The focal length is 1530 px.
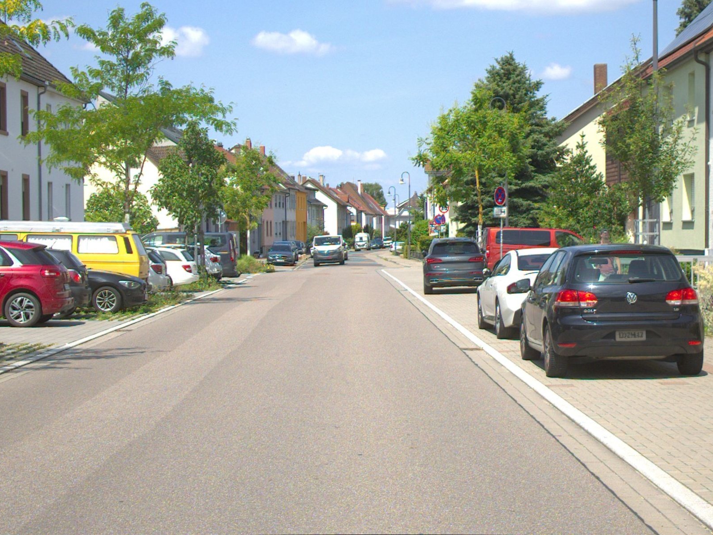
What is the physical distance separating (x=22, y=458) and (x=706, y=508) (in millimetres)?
4953

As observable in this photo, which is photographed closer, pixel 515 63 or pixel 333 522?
pixel 333 522

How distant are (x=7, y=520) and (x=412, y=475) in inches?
111

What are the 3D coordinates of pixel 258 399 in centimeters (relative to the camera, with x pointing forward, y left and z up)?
(1495, 96, -128)

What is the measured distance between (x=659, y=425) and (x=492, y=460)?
2438 millimetres

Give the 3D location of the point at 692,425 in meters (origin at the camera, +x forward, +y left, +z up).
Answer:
(12.58, -2.77, -1.30)

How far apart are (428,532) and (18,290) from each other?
21.1 meters

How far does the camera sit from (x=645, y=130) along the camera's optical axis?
22.0 metres

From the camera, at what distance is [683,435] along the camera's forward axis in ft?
39.3

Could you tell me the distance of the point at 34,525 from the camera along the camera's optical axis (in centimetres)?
841

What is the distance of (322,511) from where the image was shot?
342 inches

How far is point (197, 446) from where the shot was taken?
37.7 ft

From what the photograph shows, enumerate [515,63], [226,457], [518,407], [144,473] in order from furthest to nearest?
[515,63], [518,407], [226,457], [144,473]

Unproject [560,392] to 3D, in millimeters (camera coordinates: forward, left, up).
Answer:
(15423, -2067, -1255)

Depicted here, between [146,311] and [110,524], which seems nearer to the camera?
[110,524]

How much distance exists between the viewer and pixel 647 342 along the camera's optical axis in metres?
16.3

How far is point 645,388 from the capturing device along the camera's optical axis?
1568cm

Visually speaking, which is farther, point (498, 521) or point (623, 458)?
point (623, 458)

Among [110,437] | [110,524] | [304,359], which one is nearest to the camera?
[110,524]

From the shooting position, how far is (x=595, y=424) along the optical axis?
12.8m

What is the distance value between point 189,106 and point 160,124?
820 mm

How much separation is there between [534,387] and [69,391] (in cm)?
492

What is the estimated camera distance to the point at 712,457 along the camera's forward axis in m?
10.7
